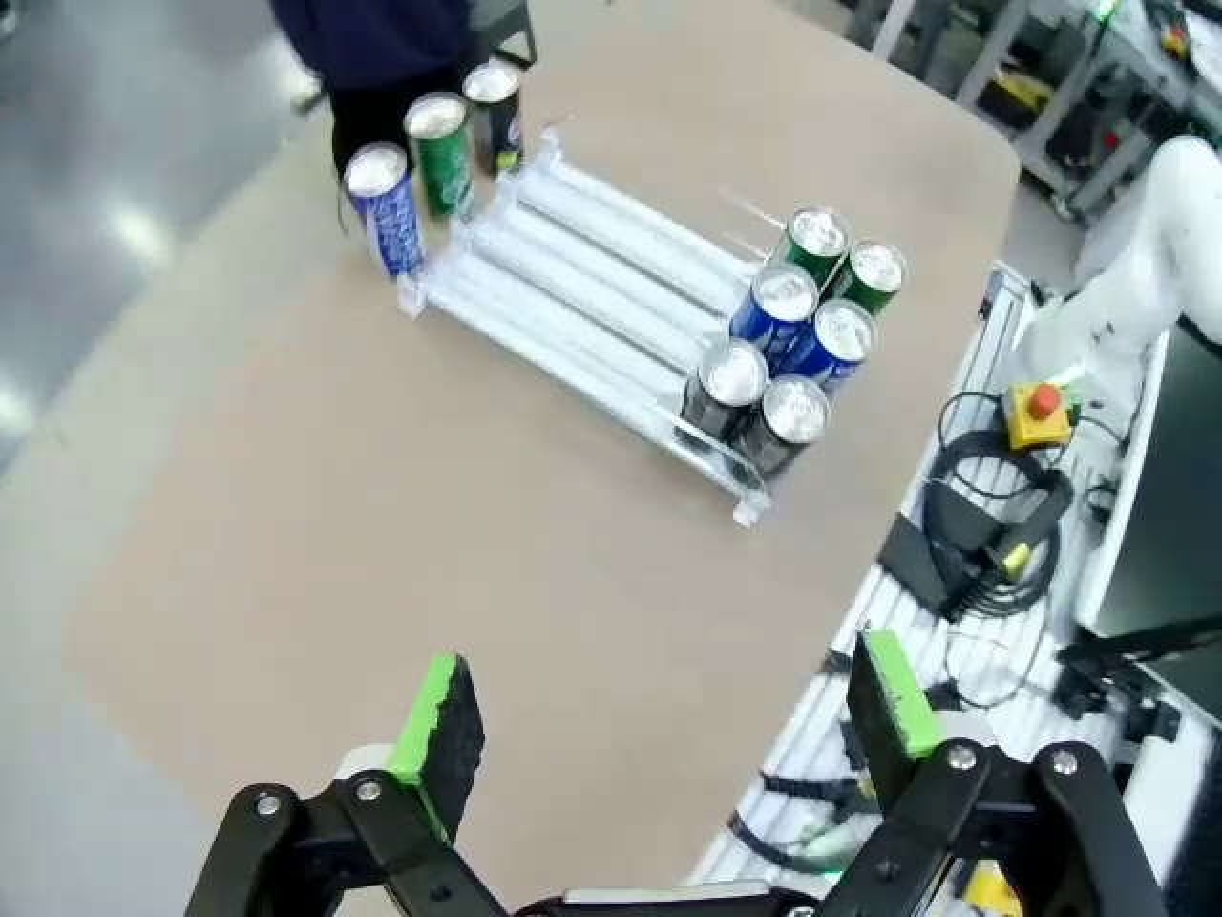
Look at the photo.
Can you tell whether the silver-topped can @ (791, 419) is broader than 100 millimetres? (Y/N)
N
